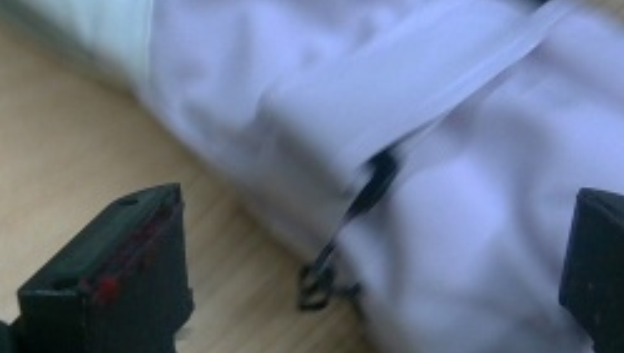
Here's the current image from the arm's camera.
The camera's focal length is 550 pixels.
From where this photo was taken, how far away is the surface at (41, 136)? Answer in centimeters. Roughly 18.3cm from the viewpoint.
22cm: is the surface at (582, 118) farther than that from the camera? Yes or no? no
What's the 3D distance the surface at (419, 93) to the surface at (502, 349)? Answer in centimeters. 4.7cm or so.
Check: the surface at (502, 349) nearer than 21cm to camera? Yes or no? yes
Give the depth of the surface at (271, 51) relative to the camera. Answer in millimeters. Depth: 118mm.
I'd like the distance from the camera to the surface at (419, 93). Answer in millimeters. Depth: 99mm.
